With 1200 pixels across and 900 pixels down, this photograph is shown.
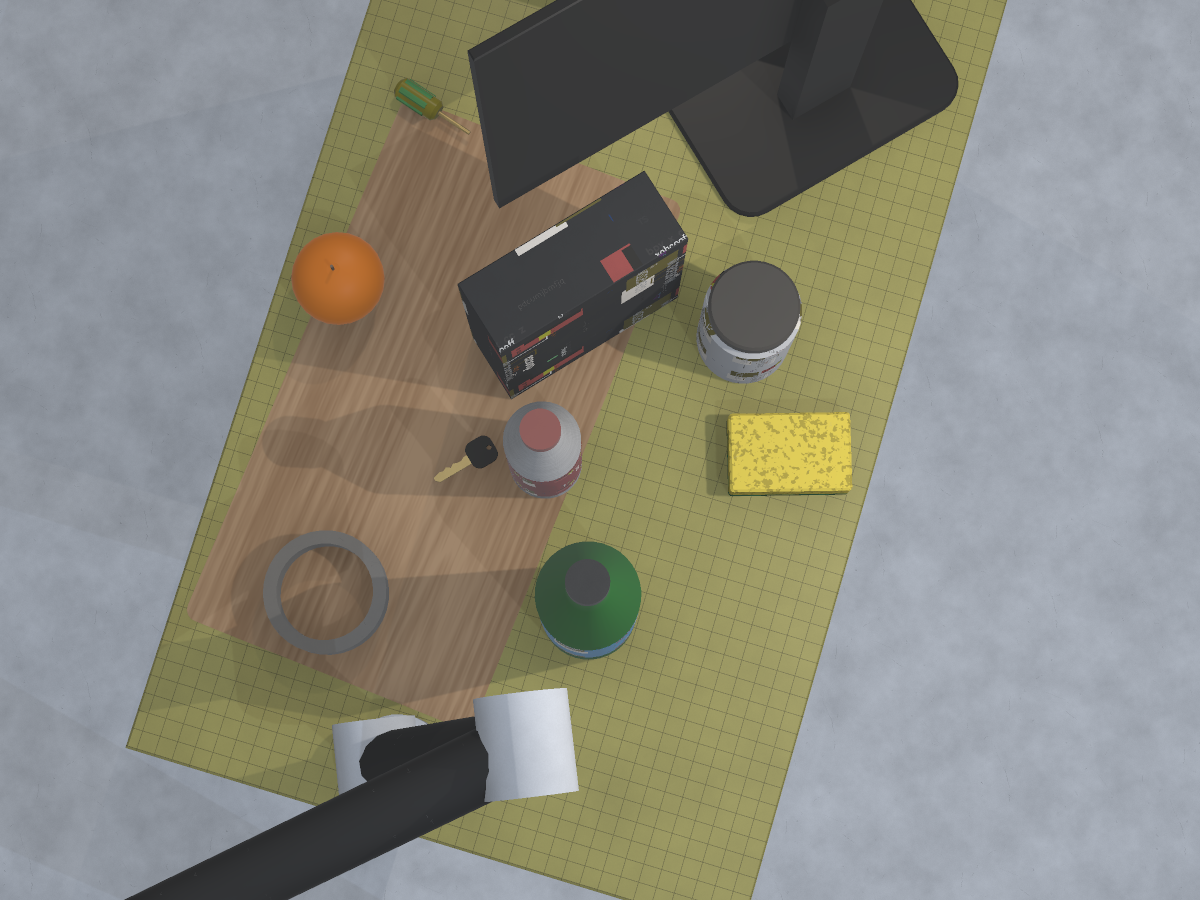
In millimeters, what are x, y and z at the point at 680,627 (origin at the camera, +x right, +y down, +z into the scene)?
(64, 141, 1733)

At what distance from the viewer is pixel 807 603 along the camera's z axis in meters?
1.736

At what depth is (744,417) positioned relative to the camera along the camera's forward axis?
5.664ft

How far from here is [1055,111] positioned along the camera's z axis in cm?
270.6

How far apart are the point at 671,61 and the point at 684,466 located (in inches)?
14.32

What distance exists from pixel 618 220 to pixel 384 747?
410 mm

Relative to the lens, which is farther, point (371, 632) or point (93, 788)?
point (93, 788)

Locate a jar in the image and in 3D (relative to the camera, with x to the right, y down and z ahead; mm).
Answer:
[748,321], at (111, -96, 1630)

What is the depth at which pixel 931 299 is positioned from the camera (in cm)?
267.2

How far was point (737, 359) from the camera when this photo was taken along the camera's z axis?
165.7 cm

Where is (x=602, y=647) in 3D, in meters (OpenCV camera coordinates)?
(0.002, 0.142, 1.567)

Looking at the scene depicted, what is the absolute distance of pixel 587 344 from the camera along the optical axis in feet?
5.664

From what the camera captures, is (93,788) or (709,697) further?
(93,788)

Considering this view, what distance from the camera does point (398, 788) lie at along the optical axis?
1346 millimetres

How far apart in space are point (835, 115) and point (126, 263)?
118.3 centimetres

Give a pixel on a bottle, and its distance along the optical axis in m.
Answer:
(543, 449), 1.570 m

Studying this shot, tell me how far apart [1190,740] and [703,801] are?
3.555 ft

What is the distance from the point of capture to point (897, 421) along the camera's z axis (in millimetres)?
2651

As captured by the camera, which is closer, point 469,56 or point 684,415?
point 469,56
